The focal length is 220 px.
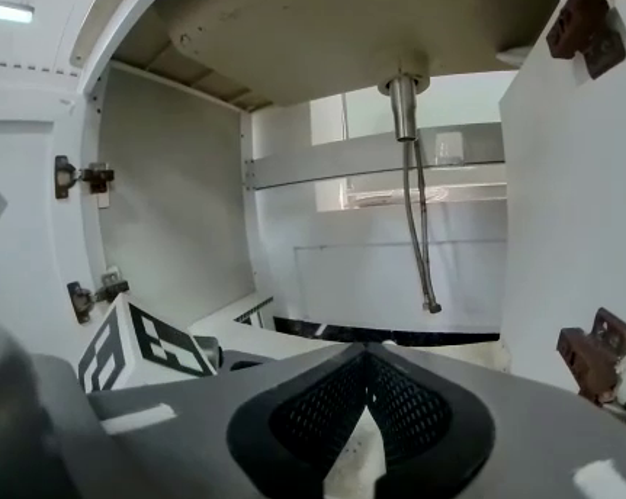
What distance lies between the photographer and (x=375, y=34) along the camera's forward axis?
0.576 feet

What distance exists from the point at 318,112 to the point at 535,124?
0.540 m

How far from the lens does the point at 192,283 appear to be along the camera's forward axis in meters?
0.469

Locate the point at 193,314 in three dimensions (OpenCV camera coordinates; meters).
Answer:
(-0.262, 0.141, 0.468)

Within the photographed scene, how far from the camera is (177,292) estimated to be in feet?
1.438

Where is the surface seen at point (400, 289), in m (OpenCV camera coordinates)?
(0.205, 0.099, 0.494)

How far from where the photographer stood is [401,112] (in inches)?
9.18

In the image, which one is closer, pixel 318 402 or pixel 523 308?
pixel 318 402

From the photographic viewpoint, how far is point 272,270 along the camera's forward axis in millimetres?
683

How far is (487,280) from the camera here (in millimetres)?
386

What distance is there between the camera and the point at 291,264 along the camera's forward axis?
64.3 centimetres

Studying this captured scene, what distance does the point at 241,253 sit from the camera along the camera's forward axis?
1.952 ft

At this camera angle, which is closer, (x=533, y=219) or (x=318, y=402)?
(x=318, y=402)

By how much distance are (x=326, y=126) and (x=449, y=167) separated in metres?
0.379

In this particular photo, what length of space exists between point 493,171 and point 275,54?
1.540 feet

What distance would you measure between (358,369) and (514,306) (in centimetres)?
22.1

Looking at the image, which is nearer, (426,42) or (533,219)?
(533,219)

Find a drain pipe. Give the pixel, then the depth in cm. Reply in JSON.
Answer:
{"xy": [407, 110], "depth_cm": 23.0}
